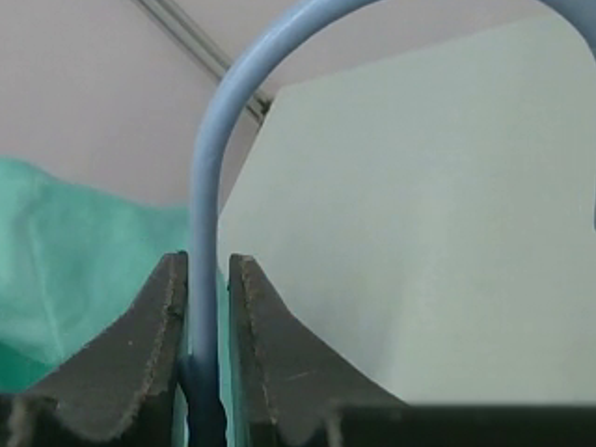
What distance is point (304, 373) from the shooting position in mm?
88

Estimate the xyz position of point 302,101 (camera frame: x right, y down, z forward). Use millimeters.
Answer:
(5, -173, 1032)

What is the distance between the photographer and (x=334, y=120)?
0.958m

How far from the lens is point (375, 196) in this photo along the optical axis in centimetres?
82.0

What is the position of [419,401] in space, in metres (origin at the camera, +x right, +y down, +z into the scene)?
(0.101, 0.149, 0.635)

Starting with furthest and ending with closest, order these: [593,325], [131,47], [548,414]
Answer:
[131,47]
[593,325]
[548,414]

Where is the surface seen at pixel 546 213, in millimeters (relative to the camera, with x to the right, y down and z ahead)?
(215, -10, 663)

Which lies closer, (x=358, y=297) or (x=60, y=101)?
(x=358, y=297)

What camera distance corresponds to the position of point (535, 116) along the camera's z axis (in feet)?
2.419

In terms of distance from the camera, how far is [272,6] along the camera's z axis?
965 millimetres

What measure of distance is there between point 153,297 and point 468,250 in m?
0.605

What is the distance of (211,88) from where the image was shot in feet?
3.628

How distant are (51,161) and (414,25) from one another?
48.8cm

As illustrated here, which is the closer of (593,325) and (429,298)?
(593,325)

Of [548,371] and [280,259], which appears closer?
[548,371]

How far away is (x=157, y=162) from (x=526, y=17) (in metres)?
0.515

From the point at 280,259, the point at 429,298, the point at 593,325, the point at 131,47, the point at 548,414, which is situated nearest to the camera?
the point at 548,414

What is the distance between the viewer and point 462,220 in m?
0.721

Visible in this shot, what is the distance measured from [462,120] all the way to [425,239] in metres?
0.151

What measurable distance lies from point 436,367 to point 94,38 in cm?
62.9

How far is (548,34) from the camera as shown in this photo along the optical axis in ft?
2.591

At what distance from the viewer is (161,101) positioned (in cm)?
103.7

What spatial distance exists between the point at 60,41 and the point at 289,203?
1.213 feet
